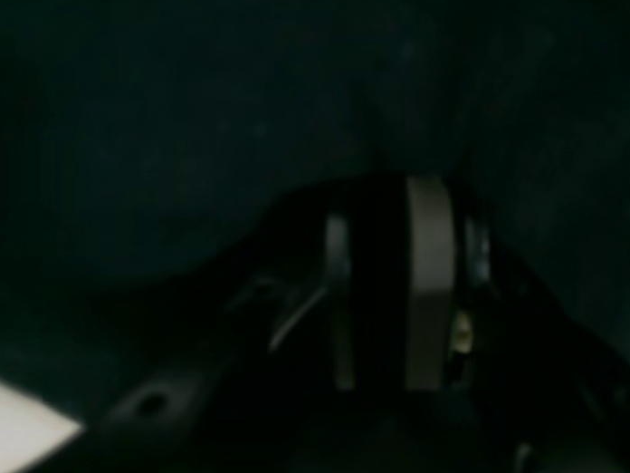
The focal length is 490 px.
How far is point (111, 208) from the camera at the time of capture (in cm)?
11.9

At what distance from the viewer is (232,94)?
0.395 ft

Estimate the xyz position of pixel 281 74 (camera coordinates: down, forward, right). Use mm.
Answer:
(-39, 121, -7)

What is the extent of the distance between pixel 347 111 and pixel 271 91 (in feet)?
0.061

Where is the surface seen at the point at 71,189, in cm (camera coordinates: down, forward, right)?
(-1.0, 12.0, -5.3)

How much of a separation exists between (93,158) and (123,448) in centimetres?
7.8

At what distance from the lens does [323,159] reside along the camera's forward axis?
12.3 centimetres

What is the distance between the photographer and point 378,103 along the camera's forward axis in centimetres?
12.2

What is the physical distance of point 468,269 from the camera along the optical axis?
0.083 meters

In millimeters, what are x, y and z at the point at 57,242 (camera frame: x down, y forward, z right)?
(1, 122, -56)

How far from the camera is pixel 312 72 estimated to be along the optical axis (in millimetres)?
121

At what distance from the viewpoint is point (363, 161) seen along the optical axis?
0.407 feet

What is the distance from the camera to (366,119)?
123 millimetres

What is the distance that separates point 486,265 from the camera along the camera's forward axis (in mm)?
83
